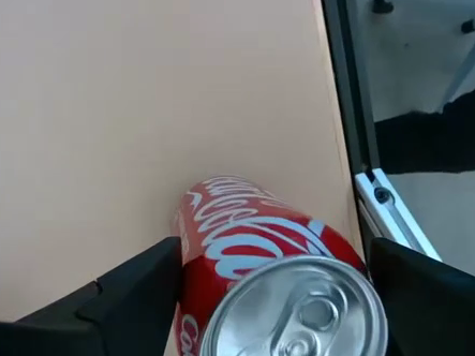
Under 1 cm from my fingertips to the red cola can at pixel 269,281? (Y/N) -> N
